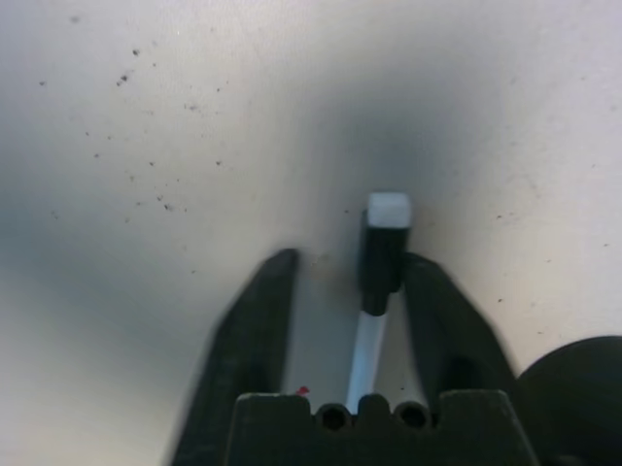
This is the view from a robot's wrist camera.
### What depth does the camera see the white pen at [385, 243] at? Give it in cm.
11.3

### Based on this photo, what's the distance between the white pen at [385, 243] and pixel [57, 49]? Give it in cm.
10.0

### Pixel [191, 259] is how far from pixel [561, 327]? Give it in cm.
13.1

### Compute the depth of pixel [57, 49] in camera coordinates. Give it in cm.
9.4

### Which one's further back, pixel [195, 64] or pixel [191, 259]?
pixel [191, 259]

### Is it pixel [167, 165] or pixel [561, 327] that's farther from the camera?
pixel [561, 327]

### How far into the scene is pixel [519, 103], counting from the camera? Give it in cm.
9.8

